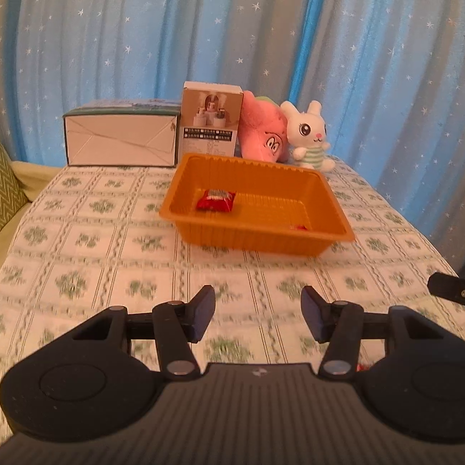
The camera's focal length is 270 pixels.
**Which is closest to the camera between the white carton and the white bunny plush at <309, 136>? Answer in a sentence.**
In the depth comparison of the white carton and the white bunny plush at <309, 136>, the closer one is the white carton.

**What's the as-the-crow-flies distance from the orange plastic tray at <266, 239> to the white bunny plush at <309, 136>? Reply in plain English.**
Straight-line distance, the orange plastic tray to the white bunny plush at <309, 136>: 34.0 centimetres.

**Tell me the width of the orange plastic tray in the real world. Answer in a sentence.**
To fit around the orange plastic tray, the fingers should spread 27.4 centimetres.

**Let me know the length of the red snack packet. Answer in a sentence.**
At its longest, the red snack packet measures roughly 5.8 centimetres.

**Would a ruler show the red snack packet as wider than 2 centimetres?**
Yep.

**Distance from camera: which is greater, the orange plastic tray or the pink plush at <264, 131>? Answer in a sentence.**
Of the orange plastic tray and the pink plush at <264, 131>, the one sitting further away is the pink plush.

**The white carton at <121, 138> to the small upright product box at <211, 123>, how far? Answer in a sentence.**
The vector from the white carton to the small upright product box has a length of 20.3 centimetres.

